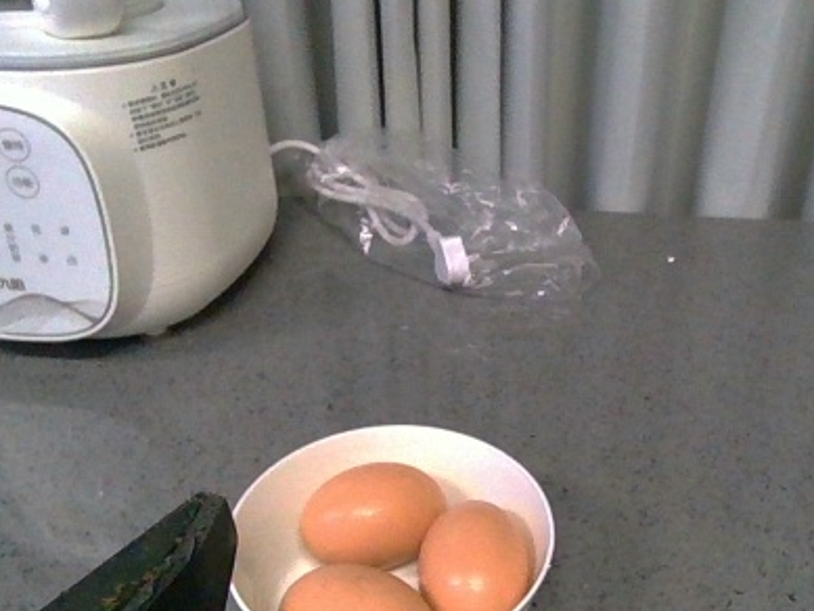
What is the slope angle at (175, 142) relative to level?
87 degrees

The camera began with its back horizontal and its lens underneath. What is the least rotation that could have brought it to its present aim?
62 degrees

